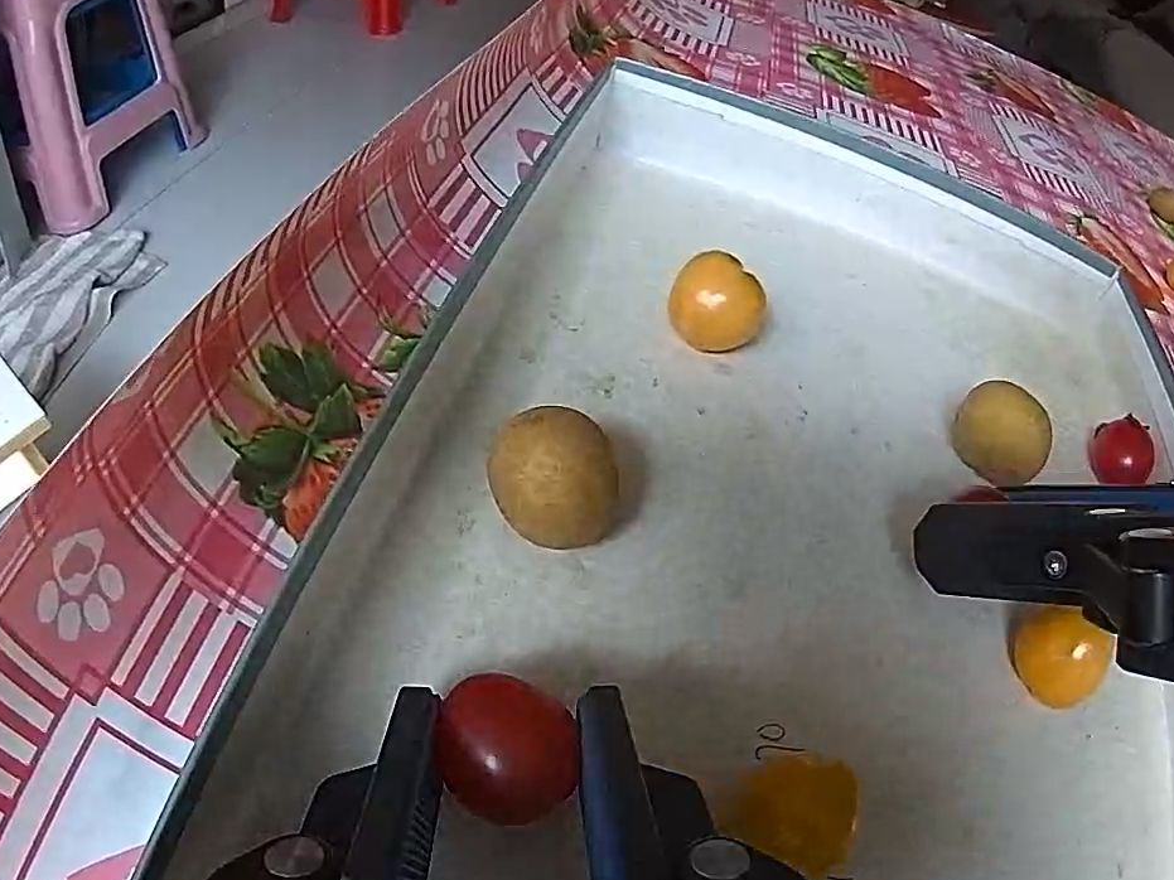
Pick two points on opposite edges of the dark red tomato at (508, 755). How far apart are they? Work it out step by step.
Physical size ≈ 2.4 cm
Edges: (508, 673), (508, 826)
Apparent size = 826 − 673 = 153 px
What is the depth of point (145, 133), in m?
1.295
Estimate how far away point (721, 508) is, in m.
0.168
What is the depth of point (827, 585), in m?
0.158
